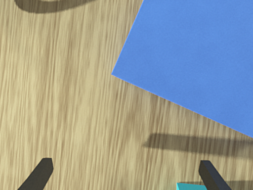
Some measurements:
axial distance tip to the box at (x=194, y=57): 2.4 cm
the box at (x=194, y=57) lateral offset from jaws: right by 4.7 cm
